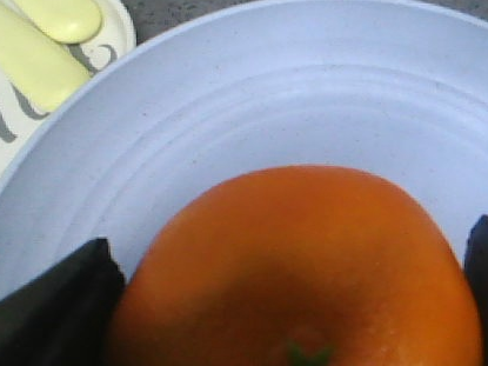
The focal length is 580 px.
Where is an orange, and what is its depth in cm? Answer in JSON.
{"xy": [294, 328], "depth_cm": 8.6}
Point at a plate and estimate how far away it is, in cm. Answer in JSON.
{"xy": [421, 95], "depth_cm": 20.9}
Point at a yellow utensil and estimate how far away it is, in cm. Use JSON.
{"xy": [35, 62], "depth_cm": 21.2}
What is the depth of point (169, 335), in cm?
8.9
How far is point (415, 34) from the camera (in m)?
0.204
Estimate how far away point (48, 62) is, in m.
0.212
